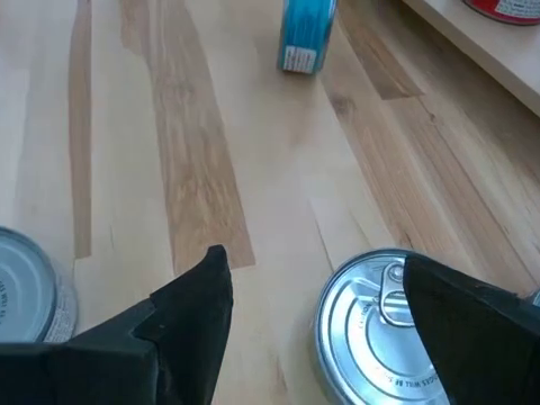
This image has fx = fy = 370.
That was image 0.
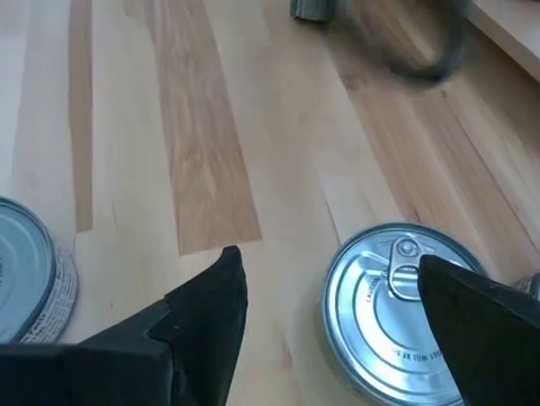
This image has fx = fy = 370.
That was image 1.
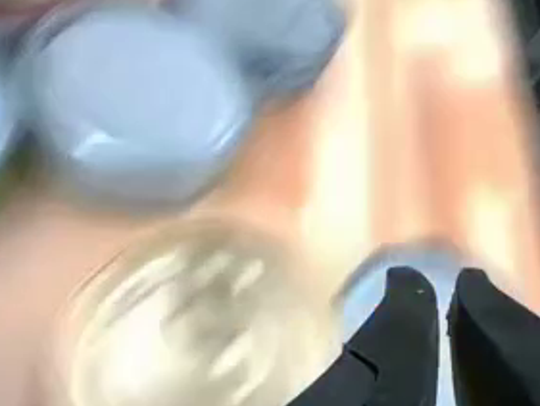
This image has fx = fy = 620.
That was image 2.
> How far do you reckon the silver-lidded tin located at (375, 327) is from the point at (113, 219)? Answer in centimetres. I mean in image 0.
~16.1cm
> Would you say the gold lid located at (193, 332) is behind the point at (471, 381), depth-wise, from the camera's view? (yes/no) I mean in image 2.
Yes
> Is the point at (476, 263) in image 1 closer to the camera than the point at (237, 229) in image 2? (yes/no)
Yes
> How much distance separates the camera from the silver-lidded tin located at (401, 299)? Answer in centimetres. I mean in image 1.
~16.2cm
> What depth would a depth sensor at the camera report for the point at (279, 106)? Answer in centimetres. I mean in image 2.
~30.5cm
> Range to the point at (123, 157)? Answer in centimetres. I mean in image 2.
~22.8cm
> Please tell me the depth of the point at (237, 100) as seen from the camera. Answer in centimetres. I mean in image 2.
~25.7cm
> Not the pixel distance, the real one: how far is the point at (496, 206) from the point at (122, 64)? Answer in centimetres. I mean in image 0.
~30.1cm
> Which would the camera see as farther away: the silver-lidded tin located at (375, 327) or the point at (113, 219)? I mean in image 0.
The point at (113, 219)
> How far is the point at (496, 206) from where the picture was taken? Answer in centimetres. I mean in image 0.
~24.2cm
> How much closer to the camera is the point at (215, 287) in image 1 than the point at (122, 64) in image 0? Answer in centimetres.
21.5cm
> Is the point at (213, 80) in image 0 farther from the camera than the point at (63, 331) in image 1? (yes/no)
Yes
